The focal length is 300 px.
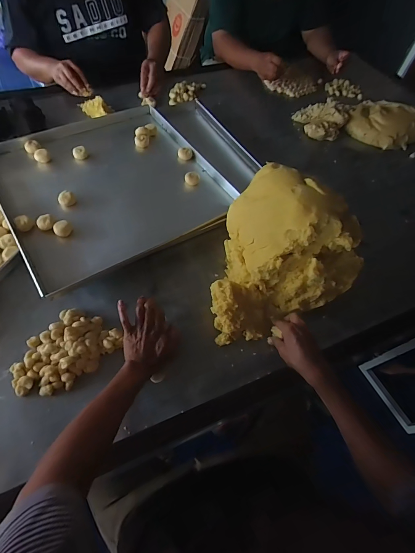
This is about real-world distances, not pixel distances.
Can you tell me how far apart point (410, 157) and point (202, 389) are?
39.90 inches

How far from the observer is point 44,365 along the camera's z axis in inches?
21.67

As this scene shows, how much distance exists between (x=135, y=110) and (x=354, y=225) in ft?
2.541

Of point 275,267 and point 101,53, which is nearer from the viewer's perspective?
point 275,267

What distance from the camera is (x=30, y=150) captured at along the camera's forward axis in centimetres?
79.2

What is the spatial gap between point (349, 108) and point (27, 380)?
1216 mm

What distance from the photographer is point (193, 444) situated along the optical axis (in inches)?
25.49

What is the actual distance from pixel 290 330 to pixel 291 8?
1.355 meters

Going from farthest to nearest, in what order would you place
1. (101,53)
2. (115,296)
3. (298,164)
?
(101,53), (298,164), (115,296)

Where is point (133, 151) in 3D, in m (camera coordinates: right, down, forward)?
(-0.210, -0.357, 0.850)

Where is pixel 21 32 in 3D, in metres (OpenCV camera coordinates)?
(-0.625, -0.818, 1.001)

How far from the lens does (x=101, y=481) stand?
0.568m

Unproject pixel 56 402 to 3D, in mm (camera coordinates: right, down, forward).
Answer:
(-271, 225, 536)

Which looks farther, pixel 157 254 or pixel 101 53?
pixel 101 53

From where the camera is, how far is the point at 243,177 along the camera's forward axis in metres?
0.932

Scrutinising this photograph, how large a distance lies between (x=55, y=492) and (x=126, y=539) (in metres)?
0.347

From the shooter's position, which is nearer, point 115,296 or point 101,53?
point 115,296

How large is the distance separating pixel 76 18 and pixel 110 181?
0.673m

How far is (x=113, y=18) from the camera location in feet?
3.431

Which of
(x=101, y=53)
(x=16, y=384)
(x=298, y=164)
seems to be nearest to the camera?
(x=16, y=384)

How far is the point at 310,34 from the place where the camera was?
1.317 m

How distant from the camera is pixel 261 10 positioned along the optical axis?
115.2 cm

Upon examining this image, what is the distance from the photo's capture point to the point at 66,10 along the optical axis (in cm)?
98.4
